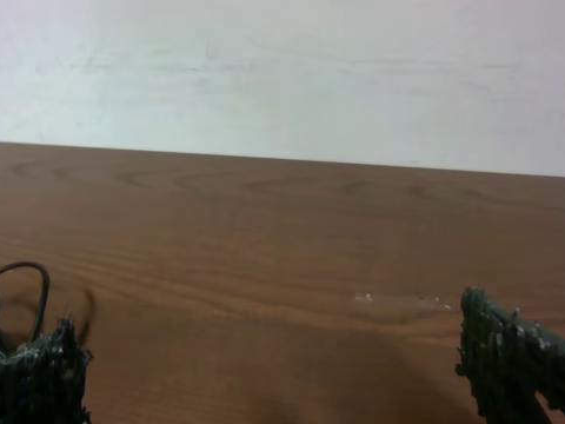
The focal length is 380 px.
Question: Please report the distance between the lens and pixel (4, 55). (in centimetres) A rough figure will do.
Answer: 60

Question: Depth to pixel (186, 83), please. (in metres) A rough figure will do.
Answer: 0.59

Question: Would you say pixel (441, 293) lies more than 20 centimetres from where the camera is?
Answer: yep

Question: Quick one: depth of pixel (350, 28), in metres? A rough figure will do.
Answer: 0.53

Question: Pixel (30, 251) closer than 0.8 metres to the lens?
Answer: yep

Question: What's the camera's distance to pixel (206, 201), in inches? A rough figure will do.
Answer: 20

